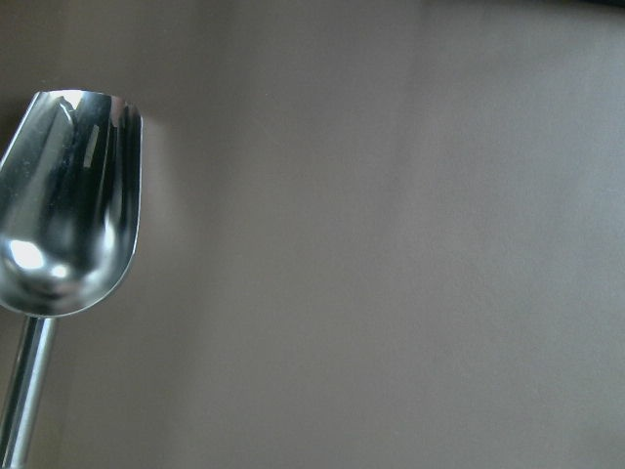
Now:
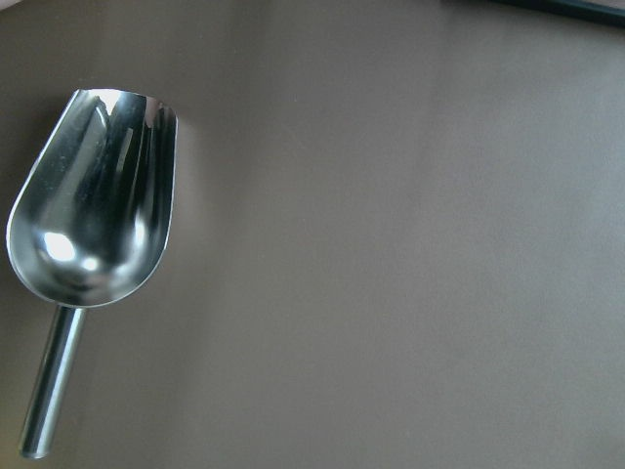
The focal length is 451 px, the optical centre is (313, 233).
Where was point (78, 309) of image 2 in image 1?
[47, 318]
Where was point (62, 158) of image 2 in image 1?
[26, 163]
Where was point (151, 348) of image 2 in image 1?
[129, 354]
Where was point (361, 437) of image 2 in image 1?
[349, 438]
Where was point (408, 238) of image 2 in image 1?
[389, 233]
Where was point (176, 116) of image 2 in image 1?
[141, 115]
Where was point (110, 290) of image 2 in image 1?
[81, 298]
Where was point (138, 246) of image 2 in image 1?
[108, 251]
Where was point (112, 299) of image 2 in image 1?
[82, 307]
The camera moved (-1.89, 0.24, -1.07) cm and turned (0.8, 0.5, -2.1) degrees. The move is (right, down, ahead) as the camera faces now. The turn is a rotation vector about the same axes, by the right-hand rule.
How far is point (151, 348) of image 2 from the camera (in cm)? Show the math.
Same point in image 1: (129, 354)
Lens distortion: small
With the camera's turn undone = (129, 354) rotated by (-0.8, -0.5, 2.1) degrees = (119, 354)
Disparity in x = 119 - 151 = -32 px
Pixels from centre = 119 - 313 = -194 px
Depth = (focal length · move right - pixels from centre · move ahead) / disparity = (451 · (-1.89) - (-194) · (-1.07)) / (-32) = (-852.39 - 207.58) / (-32) = -1059.97 / (-32) = 33.1 cm
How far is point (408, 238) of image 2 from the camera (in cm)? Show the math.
Same point in image 1: (389, 233)
Lens distortion: small
With the camera's turn undone = (389, 233) rotated by (-0.8, -0.5, 2.1) degrees = (385, 242)
Disparity in x = 385 - 408 = -23 px
Pixels from centre = 385 - 313 = 72 px
Depth = (focal length · move right - pixels from centre · move ahead) / disparity = (451 · (-1.89) - 72 · (-1.07)) / (-23) = (-852.39 - (-77.04)) / (-23) = -775.35 / (-23) = 33.7 cm
